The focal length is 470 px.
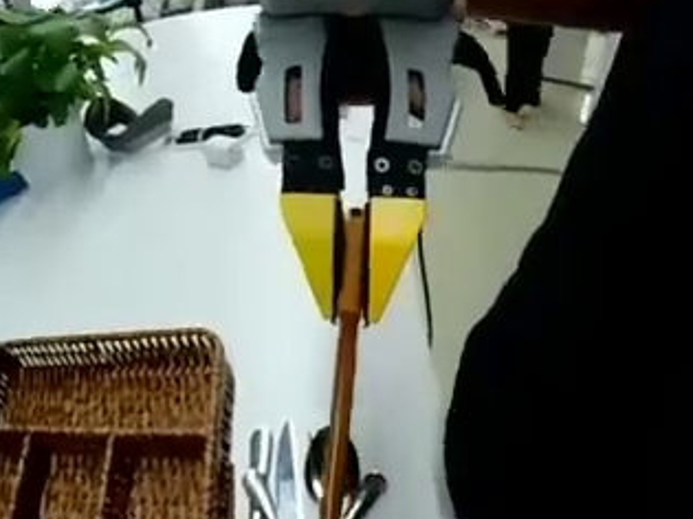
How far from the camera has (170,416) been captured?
0.36 metres

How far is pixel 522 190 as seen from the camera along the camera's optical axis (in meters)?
1.91

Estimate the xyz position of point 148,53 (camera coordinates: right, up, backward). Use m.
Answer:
(-0.559, 0.648, -1.213)

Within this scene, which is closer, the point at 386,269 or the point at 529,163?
the point at 386,269

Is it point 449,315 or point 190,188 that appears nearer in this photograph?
point 190,188

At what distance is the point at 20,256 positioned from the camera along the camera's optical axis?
1.768 ft

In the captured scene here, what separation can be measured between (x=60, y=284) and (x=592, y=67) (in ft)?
11.69

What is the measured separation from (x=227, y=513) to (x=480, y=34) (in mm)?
4322

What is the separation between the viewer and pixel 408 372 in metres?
0.41

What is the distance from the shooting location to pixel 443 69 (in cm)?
17.9

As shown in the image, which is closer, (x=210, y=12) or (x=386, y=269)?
(x=386, y=269)

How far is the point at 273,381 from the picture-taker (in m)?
0.40

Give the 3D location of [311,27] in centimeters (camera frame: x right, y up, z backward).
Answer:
(-1.2, 10.0, -18.0)

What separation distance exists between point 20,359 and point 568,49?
11.566 ft

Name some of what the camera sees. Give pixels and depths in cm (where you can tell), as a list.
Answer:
- wicker basket (111,346): 38.0 cm
- utensil (331,427)

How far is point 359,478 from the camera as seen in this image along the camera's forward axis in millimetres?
334

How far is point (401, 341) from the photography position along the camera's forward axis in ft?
1.43

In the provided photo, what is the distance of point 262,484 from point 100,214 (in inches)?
18.31
